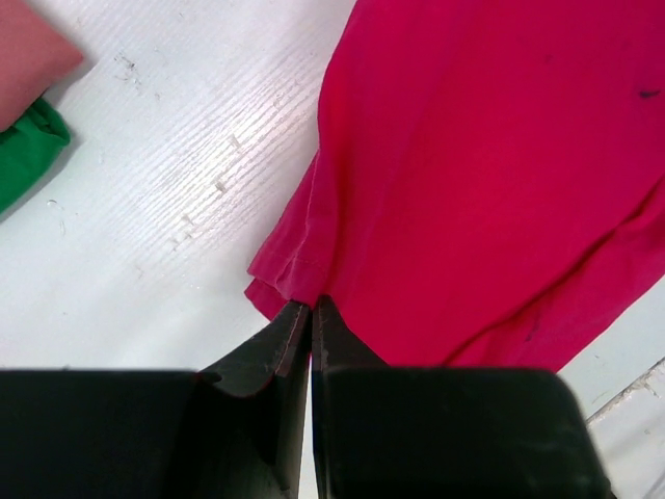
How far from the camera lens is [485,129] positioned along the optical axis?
257 millimetres

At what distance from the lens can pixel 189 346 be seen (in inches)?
10.98

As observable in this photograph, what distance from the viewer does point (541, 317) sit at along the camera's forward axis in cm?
28.1

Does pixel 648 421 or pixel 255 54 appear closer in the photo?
pixel 255 54

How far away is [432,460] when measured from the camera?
3.0 cm

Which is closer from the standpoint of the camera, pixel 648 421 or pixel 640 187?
pixel 640 187

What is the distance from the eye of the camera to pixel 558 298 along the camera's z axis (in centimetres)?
28.1

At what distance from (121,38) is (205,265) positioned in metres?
0.14

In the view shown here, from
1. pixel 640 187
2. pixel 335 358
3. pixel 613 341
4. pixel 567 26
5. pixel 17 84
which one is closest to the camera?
pixel 335 358

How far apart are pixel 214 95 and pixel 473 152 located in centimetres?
16.5

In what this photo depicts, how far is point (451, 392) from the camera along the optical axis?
3.3 cm

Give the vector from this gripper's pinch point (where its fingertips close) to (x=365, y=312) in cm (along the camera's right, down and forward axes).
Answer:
(3.0, 2.0, 11.6)

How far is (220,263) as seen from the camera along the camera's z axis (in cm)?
26.8

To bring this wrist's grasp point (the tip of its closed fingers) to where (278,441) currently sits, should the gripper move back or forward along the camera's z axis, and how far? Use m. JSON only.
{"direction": "back", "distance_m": 0.092}

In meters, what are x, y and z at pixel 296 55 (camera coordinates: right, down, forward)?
(-0.019, -0.120, 0.243)

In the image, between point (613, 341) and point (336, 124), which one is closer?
point (336, 124)

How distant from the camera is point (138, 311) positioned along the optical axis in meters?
0.27

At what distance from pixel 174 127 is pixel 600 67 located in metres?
0.27

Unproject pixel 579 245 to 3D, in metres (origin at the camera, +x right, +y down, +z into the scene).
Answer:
(0.174, -0.007, 0.279)

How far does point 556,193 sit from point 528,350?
0.360ft

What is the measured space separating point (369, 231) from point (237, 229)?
0.09 metres

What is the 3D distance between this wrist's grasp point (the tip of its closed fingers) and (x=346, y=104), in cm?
12.7

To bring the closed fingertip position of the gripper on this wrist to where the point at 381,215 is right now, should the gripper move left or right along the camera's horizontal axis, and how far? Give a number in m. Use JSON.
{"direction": "right", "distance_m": 0.039}

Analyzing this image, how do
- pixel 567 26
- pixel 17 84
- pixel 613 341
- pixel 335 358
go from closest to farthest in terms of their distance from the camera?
pixel 335 358, pixel 17 84, pixel 567 26, pixel 613 341

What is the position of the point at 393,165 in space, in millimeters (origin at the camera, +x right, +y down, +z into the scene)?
(39, -54, 244)

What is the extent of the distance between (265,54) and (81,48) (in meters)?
0.10

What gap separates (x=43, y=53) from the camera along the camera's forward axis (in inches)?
8.29
